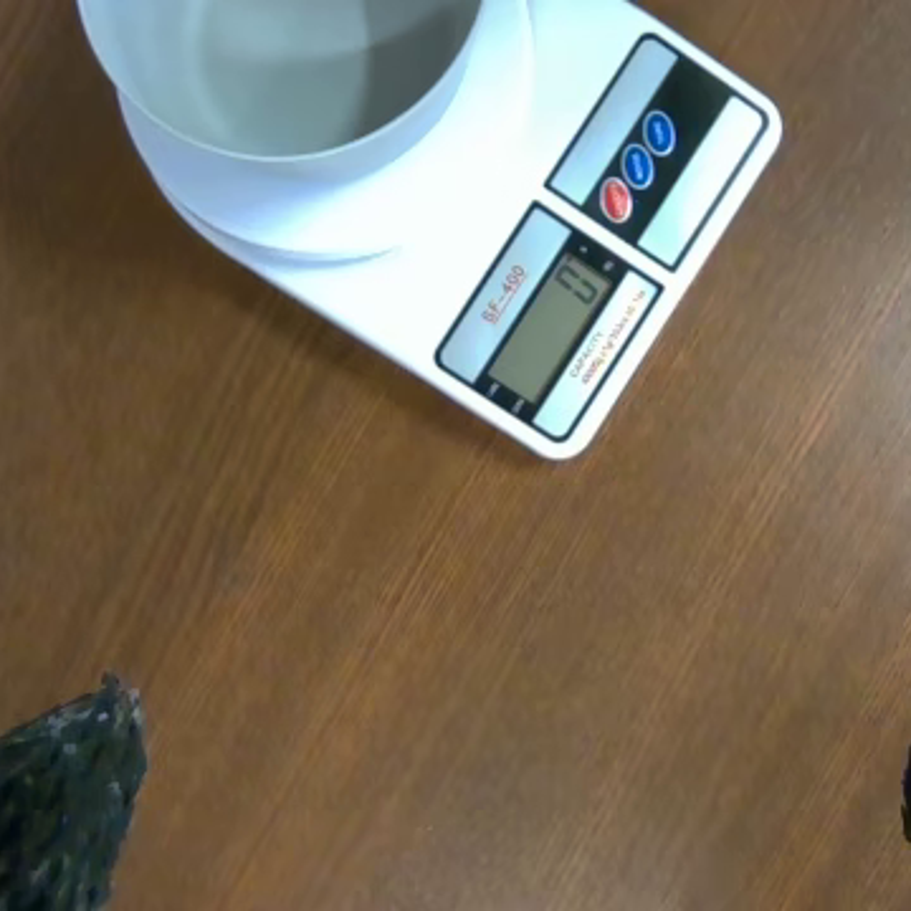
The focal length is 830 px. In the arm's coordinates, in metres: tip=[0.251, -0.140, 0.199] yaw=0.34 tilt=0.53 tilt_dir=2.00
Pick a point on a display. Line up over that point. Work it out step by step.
Display: pixel (568, 299)
Going straight down, the gripper lands at: (564, 588)
Offset right in the picture ~ 0.001 m
Offset up in the picture ~ 0.102 m
Picture right, in the arm's axes = (cos(yaw), sin(yaw)) = (cos(0.34), sin(0.34)) = (0.943, 0.333)
Picture up, in the arm's axes = (-sin(yaw), cos(yaw)) = (-0.333, 0.943)
Move = offset right * picture right + offset up * picture up = 0.001 * (0.943, 0.333) + 0.102 * (-0.333, 0.943) = (-0.033, 0.097) m
Target = tip + move = (0.251, -0.140) + (-0.033, 0.097) = (0.218, -0.043) m
Length of the move = sqrt((-0.033)**2 + 0.097**2) = 0.102 m
Lined up already (within 0.02 m)? 0.102 >= 0.02, so no
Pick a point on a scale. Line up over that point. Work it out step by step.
Scale: pixel (499, 256)
Going straight down, the gripper lands at: (564, 588)
Offset right in the picture ~ -0.023 m
Offset up in the picture ~ 0.117 m
Picture right, in the arm's axes = (cos(yaw), sin(yaw)) = (cos(0.34), sin(0.34)) = (0.943, 0.333)
Picture up, in the arm's axes = (-sin(yaw), cos(yaw)) = (-0.333, 0.943)
Move = offset right * picture right + offset up * picture up = -0.023 * (0.943, 0.333) + 0.117 * (-0.333, 0.943) = (-0.061, 0.103) m
Target = tip + move = (0.251, -0.140) + (-0.061, 0.103) = (0.190, -0.037) m
Length of the move = sqrt((-0.061)**2 + 0.103**2) = 0.120 m
Lined up already (within 0.02 m)? 0.120 >= 0.02, so no
